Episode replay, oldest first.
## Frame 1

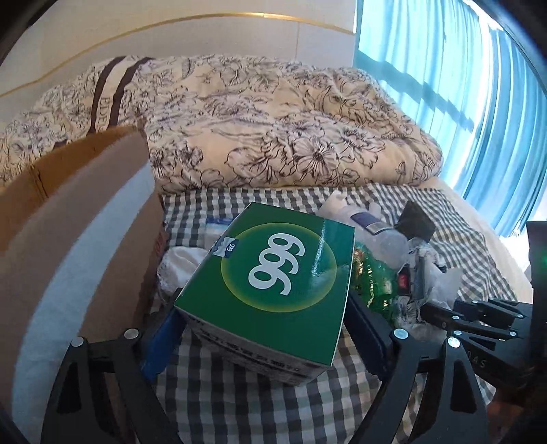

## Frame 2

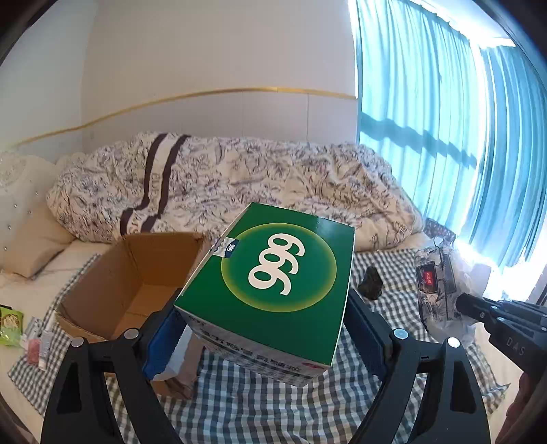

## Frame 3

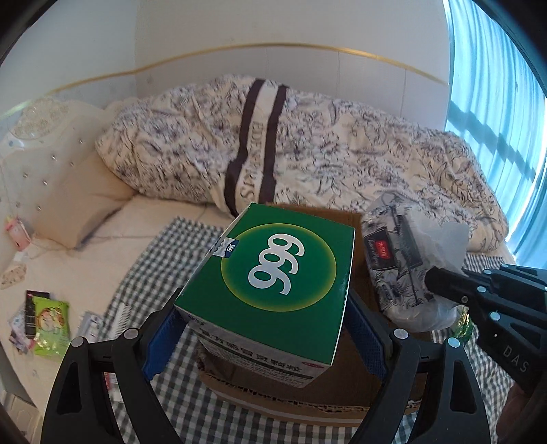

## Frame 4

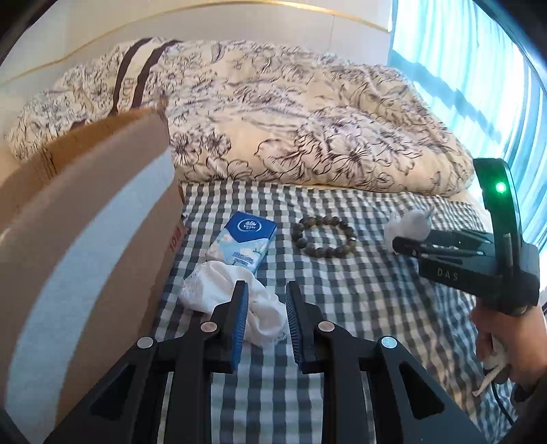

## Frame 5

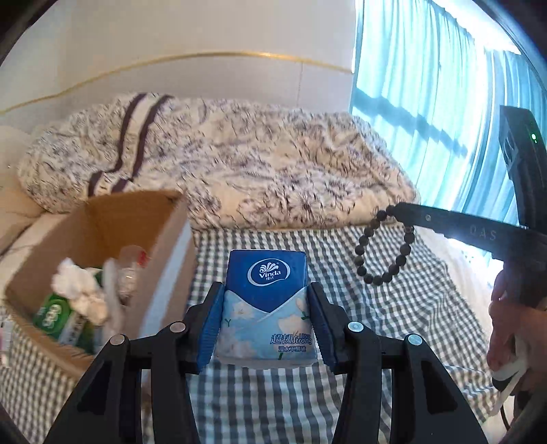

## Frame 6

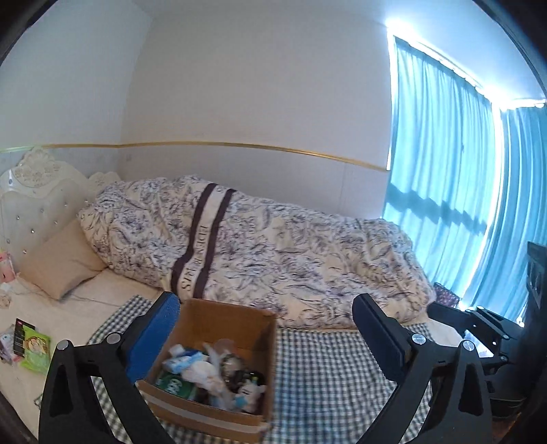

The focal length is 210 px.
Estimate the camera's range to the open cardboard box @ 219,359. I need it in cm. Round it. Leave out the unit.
40
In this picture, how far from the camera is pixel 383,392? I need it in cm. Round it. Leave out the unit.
35
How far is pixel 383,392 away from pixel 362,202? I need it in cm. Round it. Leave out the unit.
121
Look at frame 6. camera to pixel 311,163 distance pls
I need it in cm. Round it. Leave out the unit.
128
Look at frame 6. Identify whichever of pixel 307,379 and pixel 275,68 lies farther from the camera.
pixel 275,68
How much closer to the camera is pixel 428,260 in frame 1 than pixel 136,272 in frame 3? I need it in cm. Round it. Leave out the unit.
21
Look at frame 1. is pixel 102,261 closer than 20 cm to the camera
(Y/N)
Y.
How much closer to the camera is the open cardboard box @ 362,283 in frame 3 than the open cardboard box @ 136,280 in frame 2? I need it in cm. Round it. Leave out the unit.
8
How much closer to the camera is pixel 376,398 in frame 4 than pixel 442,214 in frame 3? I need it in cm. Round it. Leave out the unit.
37
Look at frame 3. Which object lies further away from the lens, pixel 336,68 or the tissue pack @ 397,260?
pixel 336,68
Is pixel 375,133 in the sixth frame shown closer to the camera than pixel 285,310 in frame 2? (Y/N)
N.
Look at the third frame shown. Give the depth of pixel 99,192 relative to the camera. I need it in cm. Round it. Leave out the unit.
54
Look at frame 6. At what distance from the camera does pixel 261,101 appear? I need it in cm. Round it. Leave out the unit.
120
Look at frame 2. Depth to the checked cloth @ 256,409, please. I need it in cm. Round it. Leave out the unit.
23
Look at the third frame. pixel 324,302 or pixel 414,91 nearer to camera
pixel 324,302
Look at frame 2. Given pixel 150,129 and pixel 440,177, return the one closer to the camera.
pixel 150,129
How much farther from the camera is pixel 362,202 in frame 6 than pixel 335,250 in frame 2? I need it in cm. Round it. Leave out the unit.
121
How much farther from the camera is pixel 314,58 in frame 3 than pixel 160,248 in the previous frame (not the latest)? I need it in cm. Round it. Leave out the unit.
61
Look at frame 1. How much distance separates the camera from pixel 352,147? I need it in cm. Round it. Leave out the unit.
36
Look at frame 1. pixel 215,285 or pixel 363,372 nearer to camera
pixel 215,285
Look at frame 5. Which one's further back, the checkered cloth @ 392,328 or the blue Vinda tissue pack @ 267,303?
checkered cloth
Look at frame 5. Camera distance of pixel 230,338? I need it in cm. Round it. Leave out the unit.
10
